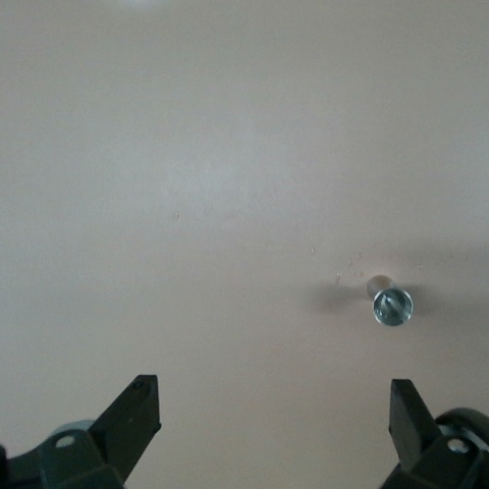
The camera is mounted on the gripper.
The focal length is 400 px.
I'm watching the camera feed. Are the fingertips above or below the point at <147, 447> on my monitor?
above

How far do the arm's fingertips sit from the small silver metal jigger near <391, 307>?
33.7 cm

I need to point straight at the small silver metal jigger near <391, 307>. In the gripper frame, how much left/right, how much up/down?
12.1 cm to the right; 3.6 cm down

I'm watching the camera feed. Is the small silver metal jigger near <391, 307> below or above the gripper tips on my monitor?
above

